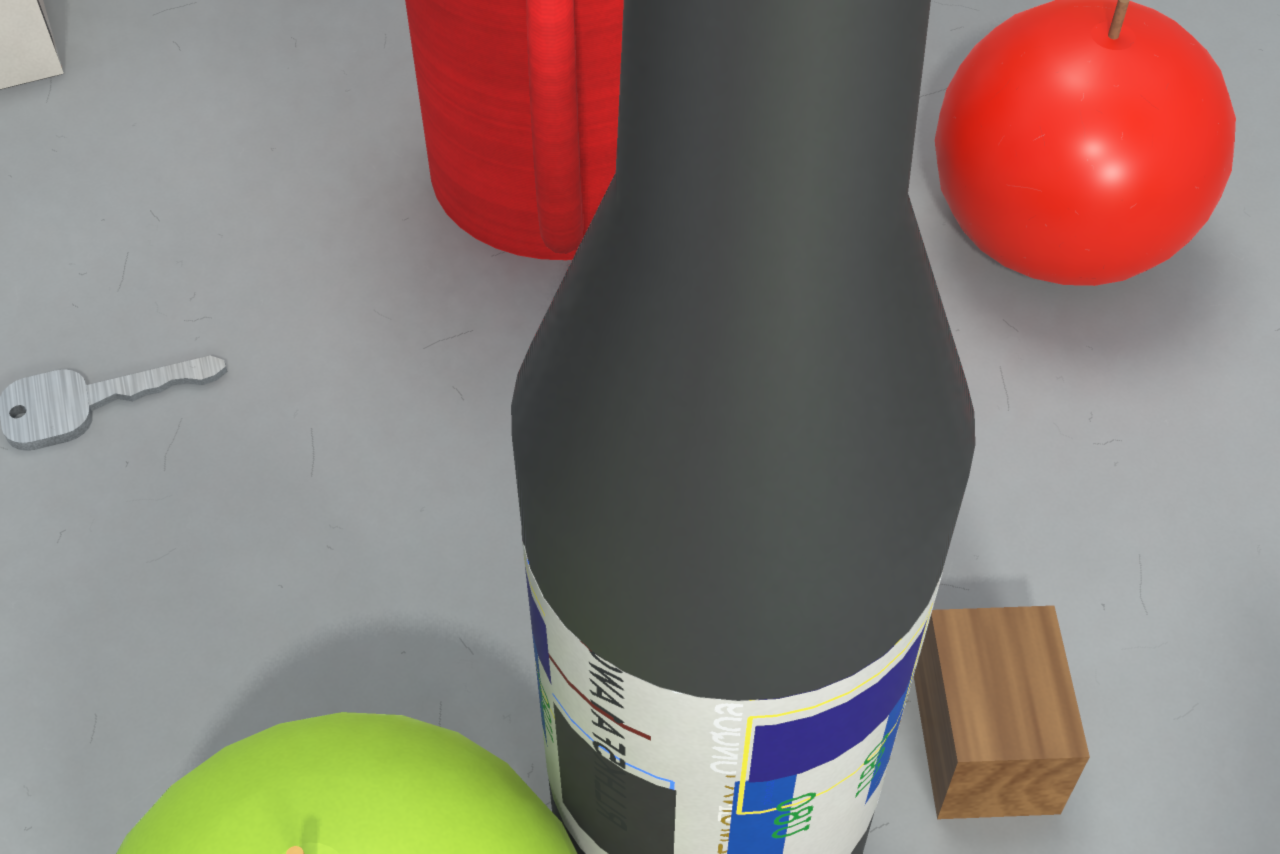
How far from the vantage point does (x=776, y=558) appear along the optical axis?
0.183 m

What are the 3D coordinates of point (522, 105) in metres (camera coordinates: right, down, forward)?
(-0.027, -0.075, 0.370)

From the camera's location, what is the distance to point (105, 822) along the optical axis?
1.038ft

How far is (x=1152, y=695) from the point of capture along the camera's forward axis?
13.12 inches

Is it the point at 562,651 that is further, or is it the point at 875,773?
the point at 875,773

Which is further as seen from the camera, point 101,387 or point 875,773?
point 101,387

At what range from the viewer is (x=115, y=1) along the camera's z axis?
1.559 ft

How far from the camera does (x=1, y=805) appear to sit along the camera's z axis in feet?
1.045

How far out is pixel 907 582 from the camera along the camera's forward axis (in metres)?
0.196

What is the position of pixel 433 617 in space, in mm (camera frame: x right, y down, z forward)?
(-45, 42, 345)

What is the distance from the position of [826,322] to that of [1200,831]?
0.646ft

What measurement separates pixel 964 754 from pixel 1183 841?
0.177ft

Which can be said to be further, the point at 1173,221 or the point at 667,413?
the point at 1173,221

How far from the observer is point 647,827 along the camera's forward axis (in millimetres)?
243

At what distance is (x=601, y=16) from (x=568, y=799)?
17.7cm

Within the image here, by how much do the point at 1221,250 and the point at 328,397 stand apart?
23.2 centimetres

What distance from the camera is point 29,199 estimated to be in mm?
424
